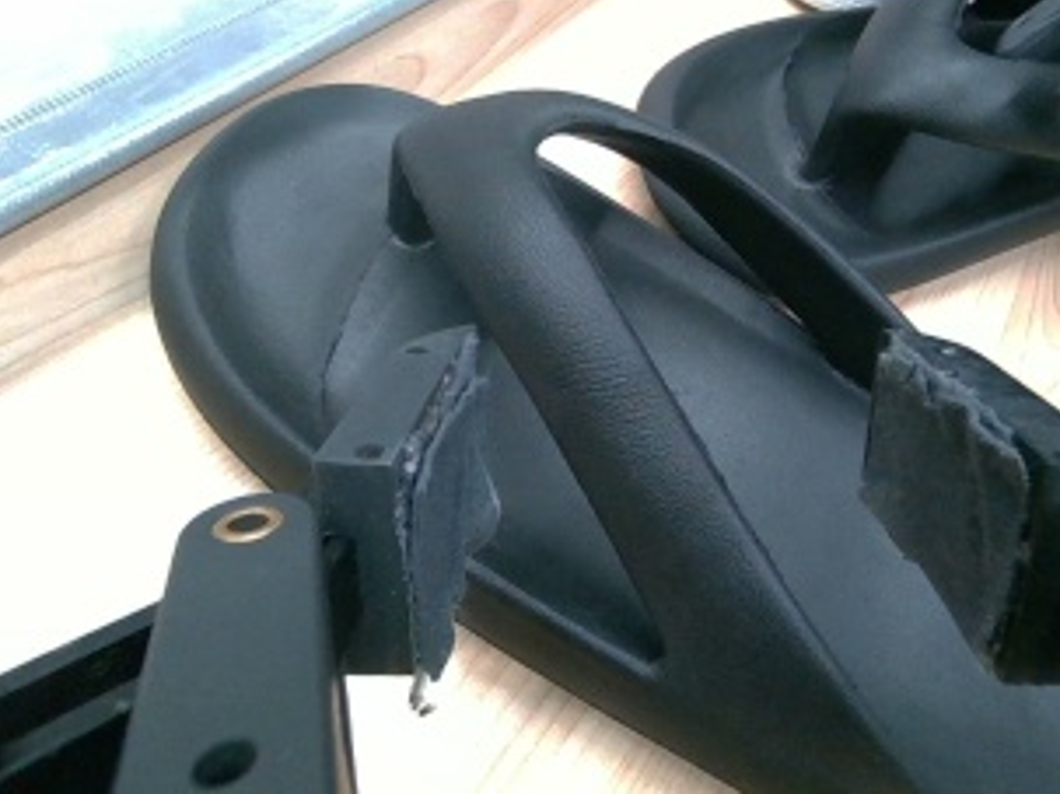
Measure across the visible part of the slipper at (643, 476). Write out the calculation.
Physical span ≈ 11.3 cm
Edge pixels: (516, 655), (813, 239)
Span in the image = √((813 - 516)² + (655 - 239)²) = 511 px
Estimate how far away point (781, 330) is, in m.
0.194
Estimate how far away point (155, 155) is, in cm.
21.2
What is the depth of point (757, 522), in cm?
16.9
